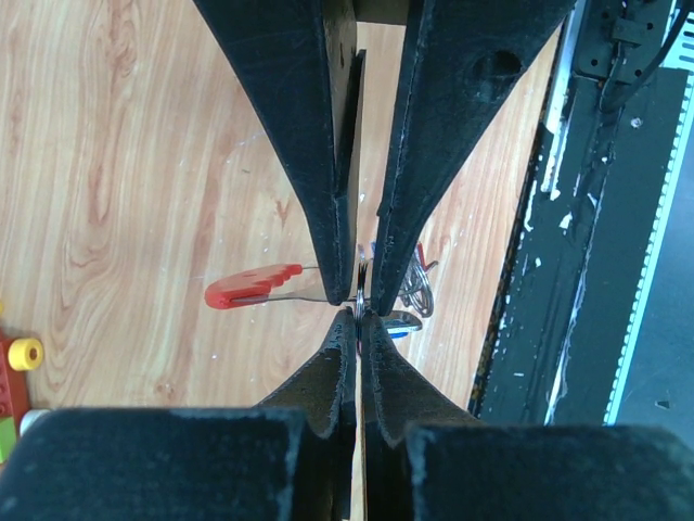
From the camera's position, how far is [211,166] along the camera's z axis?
0.413 meters

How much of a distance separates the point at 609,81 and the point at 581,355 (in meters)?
0.245

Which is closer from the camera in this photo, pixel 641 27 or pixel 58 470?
pixel 58 470

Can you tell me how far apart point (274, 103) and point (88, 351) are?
422 mm

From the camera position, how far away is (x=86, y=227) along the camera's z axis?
1.369 ft

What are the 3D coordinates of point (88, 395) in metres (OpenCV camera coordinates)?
(-0.235, 0.123, 0.430)

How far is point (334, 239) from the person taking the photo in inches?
4.39

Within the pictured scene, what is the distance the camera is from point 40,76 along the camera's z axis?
1.334 ft

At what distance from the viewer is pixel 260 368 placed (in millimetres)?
428

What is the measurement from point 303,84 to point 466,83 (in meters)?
0.027

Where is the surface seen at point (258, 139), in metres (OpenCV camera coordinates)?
(-0.076, -0.105, 0.411)

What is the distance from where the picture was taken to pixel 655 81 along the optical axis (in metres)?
0.402

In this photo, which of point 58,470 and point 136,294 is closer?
point 58,470

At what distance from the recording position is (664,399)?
428 mm

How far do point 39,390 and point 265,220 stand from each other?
25.7cm

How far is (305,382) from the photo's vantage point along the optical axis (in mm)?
89
